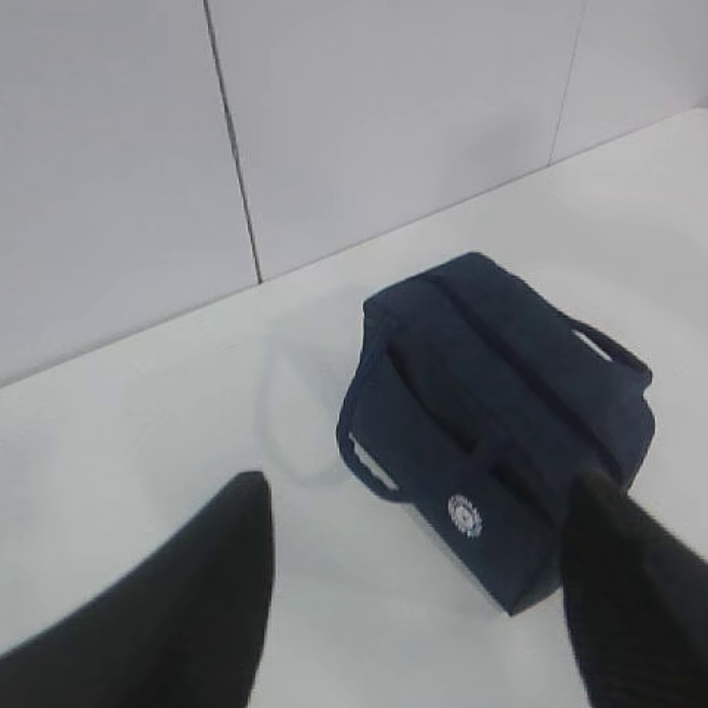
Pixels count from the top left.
- sideways alignment to the round white logo: 4 centimeters to the right
- the bag at (484,401) left-right relation to gripper: right
- fingertip approach distance the round white logo: 31 centimeters
- the bag at (484,401) distance along gripper axis: 30 centimeters
